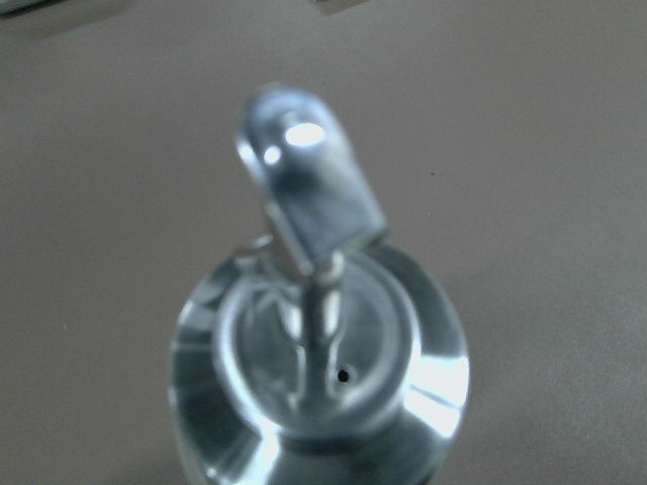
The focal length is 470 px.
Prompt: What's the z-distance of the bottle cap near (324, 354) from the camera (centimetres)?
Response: Looking through the camera, the bottle cap near (324, 354) is about 20.6 centimetres away.

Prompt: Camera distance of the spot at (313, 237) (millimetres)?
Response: In this image, the depth of the spot at (313, 237) is roughly 202 millimetres.

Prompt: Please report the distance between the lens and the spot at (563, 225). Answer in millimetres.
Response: The distance between the lens and the spot at (563, 225) is 281 millimetres.

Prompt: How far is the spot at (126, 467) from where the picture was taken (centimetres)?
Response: The spot at (126, 467) appears at a camera distance of 22.1 centimetres.

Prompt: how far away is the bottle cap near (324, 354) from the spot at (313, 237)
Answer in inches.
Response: Between the spot at (313, 237) and the bottle cap near (324, 354), the distance is 2.0 inches.

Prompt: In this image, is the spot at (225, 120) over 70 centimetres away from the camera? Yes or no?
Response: No

